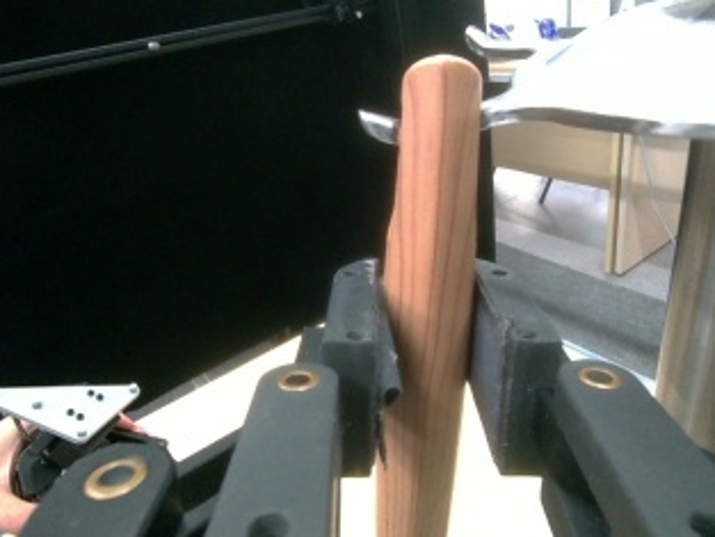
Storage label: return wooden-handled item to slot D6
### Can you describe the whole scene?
A dark gripper with brass-coloured rings at its joints holds an upright piece of reddish-brown wood between its jaws. A black backdrop fills the left side, and part of a hand shows at the lower left near a pale metal plate. On the right are a shiny metal object, a light wooden desk and a grey floor.

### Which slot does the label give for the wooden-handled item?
Slot D6

### Need the farther of the surface at (378, 161) and the surface at (119, 339) from the camera. Tell me briefly.
The surface at (378, 161), it's more distant.

### Please determine whether the surface at (5, 99) is closer to the camera than the wooden handle near (430, 277).
Nope.

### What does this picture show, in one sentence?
It shows the black jaws of a gripper closed around an upright wooden handle, with a black backdrop on the left and office-like furniture on the right.

### How far off is the surface at (44, 238) from whoever took this picture? Tell me briefly.
About 1.14 m from the camera.

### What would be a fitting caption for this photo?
Gripper holding a wooden handle

### Depth to the surface at (384, 199), please. Tell me briefly.
Approximately 1.65 m.

